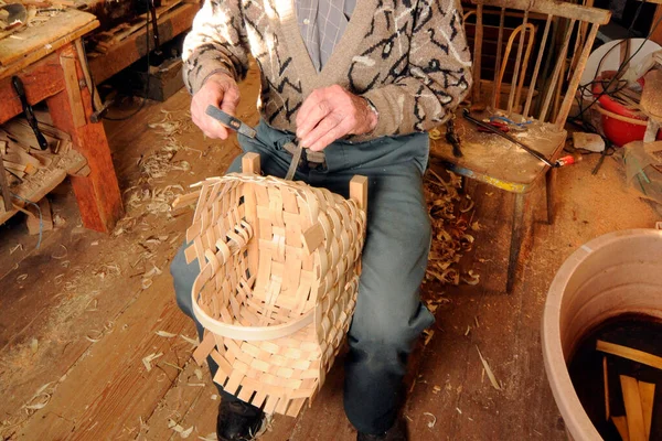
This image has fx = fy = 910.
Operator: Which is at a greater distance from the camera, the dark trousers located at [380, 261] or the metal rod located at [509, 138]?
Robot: metal rod
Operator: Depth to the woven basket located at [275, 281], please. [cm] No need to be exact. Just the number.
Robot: 187
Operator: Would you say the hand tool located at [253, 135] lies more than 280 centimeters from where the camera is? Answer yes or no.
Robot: No.
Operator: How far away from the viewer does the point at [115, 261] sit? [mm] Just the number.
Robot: 2532
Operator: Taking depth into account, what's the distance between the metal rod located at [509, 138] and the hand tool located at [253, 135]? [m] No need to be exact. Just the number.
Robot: 0.85
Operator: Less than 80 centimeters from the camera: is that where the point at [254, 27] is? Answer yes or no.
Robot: No.
